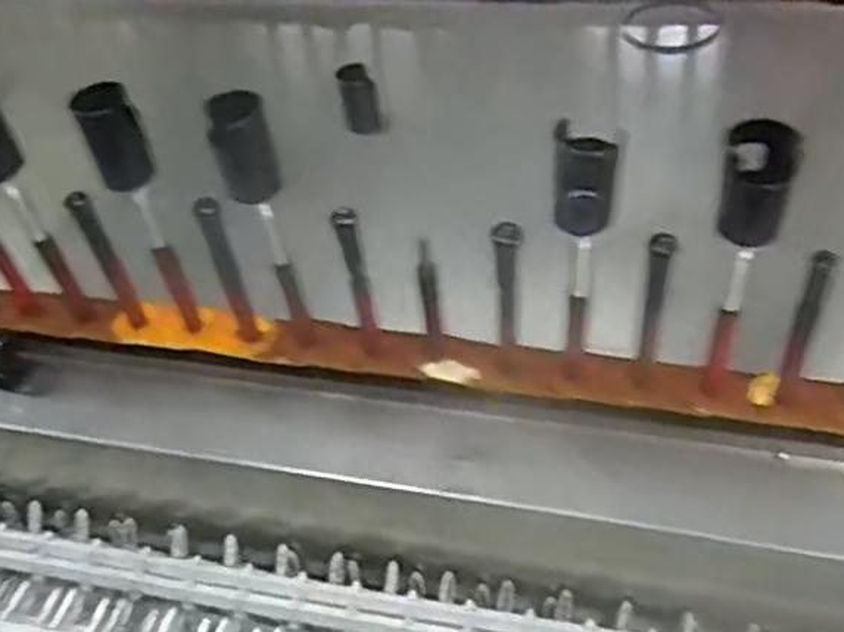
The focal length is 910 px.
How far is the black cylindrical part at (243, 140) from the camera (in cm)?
61.9
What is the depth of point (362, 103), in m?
1.00
